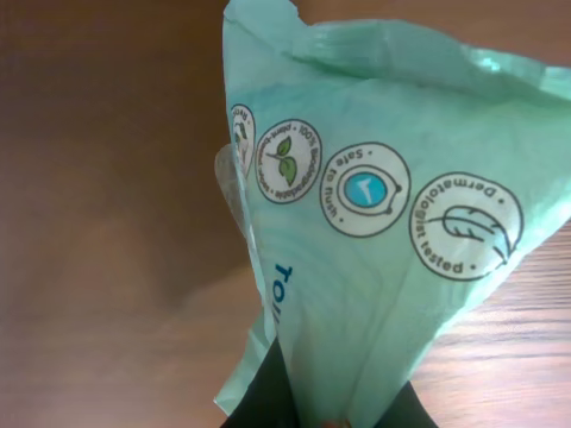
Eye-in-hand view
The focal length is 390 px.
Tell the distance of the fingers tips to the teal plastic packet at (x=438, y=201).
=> 4.6cm.
